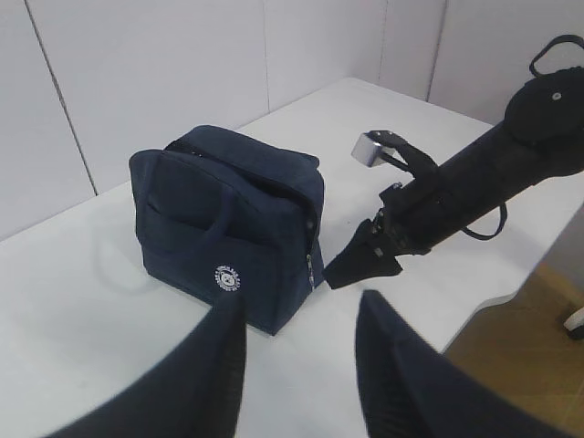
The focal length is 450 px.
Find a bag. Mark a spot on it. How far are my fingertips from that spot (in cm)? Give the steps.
Where the fingertips would meet: pixel (302, 337), depth ≈ 12.0 cm
Bag: pixel (229, 220), depth ≈ 45.0 cm
Ahead = object depth - fingertip depth = 45.0 - 12.0 = 33.0 cm
Right of the fingertips ≈ -6.6 cm
Down from the fingertips ≈ -1.9 cm
Total distance = √(ahead² + right² + down²) = √(33.0² + (-6.6)² + (-1.9)²) = 33.7 cm
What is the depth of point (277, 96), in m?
0.950
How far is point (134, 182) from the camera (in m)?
0.503
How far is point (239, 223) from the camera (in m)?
0.448
